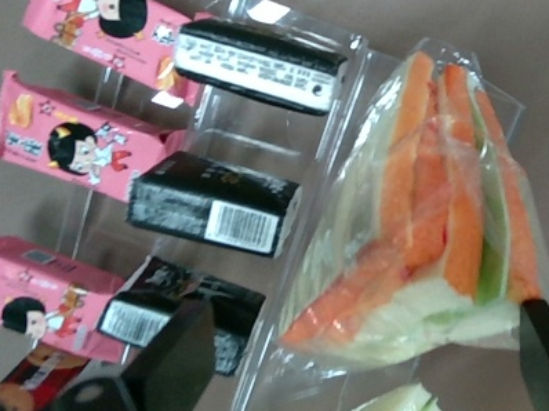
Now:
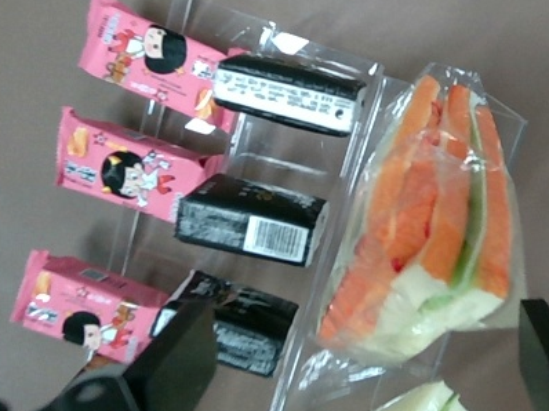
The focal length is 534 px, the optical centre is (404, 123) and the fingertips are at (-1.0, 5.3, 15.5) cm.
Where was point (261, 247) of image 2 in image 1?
[225, 235]
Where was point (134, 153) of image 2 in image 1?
[85, 125]
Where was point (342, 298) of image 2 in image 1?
[326, 304]
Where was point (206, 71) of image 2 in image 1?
[168, 36]
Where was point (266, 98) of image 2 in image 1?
[235, 69]
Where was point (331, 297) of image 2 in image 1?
[311, 299]
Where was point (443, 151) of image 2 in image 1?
[451, 140]
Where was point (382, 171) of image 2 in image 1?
[388, 162]
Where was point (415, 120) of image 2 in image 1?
[415, 104]
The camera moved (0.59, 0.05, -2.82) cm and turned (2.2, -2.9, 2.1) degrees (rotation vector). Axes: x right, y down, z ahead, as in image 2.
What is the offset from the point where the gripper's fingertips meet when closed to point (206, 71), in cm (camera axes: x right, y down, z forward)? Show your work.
Match in image 1: (168, 36)
Lens distortion: small
Corrected for the turn = (168, 36) rotated by (-2.2, 2.9, -2.1) degrees = (198, 66)
Disparity in x = 198 - 206 = -8 px, too small to triangulate
Estimated depth ~ 35.1 cm
Right of the camera = (x - centre x) * depth / focal length = (206 - 404) * 35.1 / 534 = -13.0 cm
Down from the camera = (y - centre y) * depth / focal length = (71 - 123) * 35.1 / 534 = -3.4 cm
Offset = (right, down, depth) - fingertips = (-13.0, -3.4, 35.1) - (-1.0, 5.3, 15.5) = (-12.0, -8.7, 19.6) cm
Between the fingers? no
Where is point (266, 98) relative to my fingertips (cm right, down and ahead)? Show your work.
Match in image 1: (235, 69)
Lens distortion: small
Corrected for the turn = (235, 69) rotated by (-2.2, 2.9, -2.1) degrees = (263, 96)
Disparity in x = 263 - 266 = -3 px, too small to triangulate
Estimated depth ~ 27.4 cm
Right of the camera = (x - centre x) * depth / focal length = (266 - 404) * 27.4 / 534 = -7.1 cm
Down from the camera = (y - centre y) * depth / focal length = (98 - 123) * 27.4 / 534 = -1.3 cm
Offset = (right, down, depth) - fingertips = (-7.1, -1.3, 27.4) - (-1.0, 5.3, 15.5) = (-6.1, -6.6, 11.9) cm
Between the fingers? no
